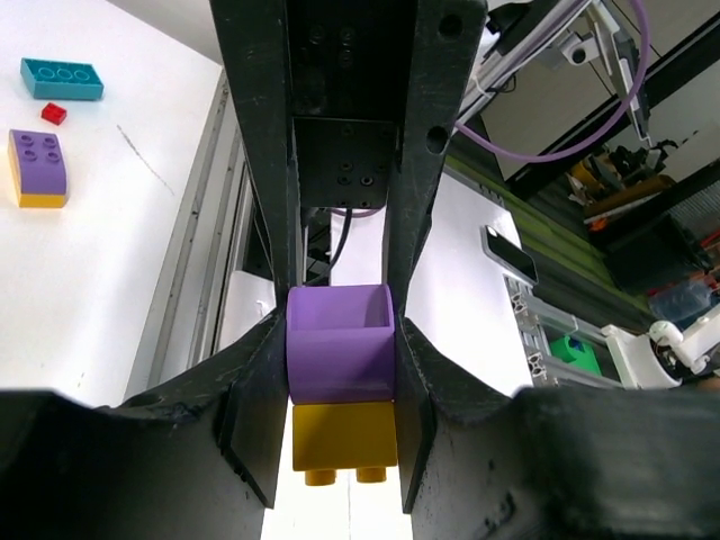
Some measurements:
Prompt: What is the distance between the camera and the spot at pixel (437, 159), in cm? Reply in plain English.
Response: From the viewpoint of this photo, the spot at pixel (437, 159) is 15 centimeters away.

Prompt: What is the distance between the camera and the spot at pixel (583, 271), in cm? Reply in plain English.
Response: From the viewpoint of this photo, the spot at pixel (583, 271) is 362 centimeters away.

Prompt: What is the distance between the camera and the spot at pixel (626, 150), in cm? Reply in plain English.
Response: From the viewpoint of this photo, the spot at pixel (626, 150) is 427 centimeters away.

